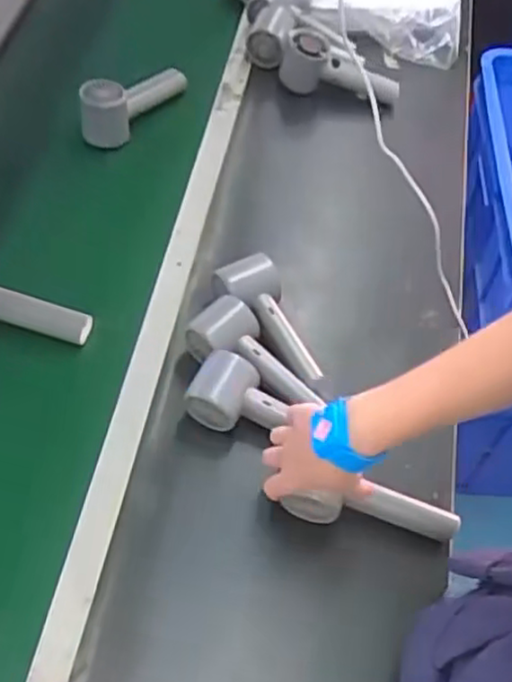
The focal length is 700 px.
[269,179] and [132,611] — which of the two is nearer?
[132,611]

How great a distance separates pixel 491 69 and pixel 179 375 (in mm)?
754

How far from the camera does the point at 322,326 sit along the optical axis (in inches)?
31.13

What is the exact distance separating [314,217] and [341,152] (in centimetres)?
11.5

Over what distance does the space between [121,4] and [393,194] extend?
2.038 ft

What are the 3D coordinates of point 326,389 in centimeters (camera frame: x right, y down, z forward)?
(6.9, 4.8, 67.4)

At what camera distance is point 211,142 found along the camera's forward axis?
0.888 meters

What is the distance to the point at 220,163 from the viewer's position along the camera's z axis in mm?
871

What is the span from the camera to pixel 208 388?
0.637 m

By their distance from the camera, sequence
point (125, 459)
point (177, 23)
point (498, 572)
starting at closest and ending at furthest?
point (498, 572)
point (125, 459)
point (177, 23)

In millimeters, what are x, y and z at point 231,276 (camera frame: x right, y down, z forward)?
(-24, -62, 705)

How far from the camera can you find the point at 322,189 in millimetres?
865

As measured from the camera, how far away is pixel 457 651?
0.426 meters

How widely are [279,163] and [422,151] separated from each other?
0.193 meters

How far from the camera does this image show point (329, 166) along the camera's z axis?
2.915 feet

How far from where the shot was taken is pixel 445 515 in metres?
0.605

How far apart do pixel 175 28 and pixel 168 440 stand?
84.2 centimetres

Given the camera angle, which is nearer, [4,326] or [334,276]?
[4,326]

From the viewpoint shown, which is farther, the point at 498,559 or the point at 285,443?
the point at 285,443

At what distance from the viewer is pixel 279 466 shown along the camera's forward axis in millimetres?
576

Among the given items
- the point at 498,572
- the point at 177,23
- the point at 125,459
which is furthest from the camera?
the point at 177,23

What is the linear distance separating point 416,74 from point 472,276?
0.303m

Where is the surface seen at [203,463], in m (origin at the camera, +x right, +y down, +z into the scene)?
(-0.050, 0.117, 0.655)
